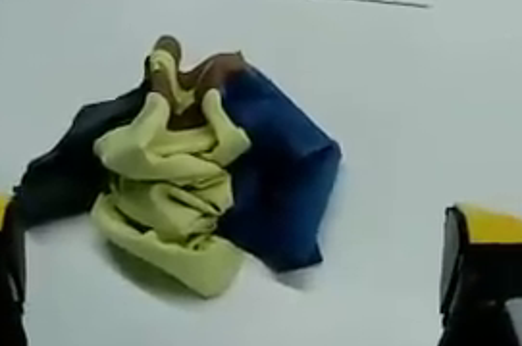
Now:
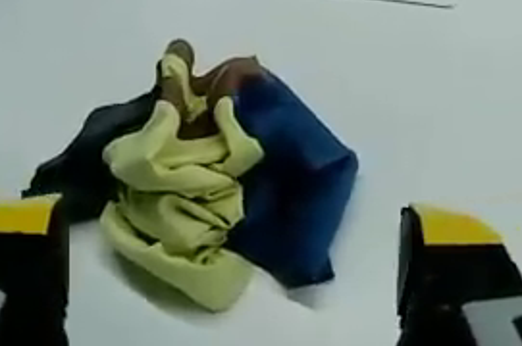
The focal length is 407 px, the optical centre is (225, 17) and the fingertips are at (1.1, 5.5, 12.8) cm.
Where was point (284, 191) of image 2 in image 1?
[267, 180]
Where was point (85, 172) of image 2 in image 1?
[76, 166]
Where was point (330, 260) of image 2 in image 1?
[318, 245]
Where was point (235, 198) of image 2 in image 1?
[224, 186]
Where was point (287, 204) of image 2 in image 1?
[272, 193]
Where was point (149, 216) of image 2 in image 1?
[141, 204]
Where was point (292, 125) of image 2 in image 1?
[278, 116]
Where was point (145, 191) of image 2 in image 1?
[137, 179]
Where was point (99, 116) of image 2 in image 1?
[87, 113]
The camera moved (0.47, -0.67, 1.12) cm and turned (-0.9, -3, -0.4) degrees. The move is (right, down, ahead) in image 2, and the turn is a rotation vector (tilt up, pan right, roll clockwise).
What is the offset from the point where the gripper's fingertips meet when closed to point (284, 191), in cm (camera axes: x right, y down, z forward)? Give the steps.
In image 1: (267, 180)
Lens distortion: too large to triangulate
Depth by eye: about 22.2 cm
Right of the camera: about 3.4 cm
Down from the camera: about 10.2 cm
Offset = (right, down, depth) - fingertips = (3.4, 10.2, 22.2) - (1.1, 5.5, 12.8) = (2.3, 4.7, 9.4) cm
Between the fingers? no
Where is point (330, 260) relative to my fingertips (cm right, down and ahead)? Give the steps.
In image 1: (318, 245)
Lens distortion: too large to triangulate
Depth by eye: about 19.4 cm
Right of the camera: about 5.9 cm
Down from the camera: about 13.6 cm
Offset = (right, down, depth) - fingertips = (5.9, 13.6, 19.4) - (1.1, 5.5, 12.8) = (4.8, 8.1, 6.6) cm
Between the fingers? no
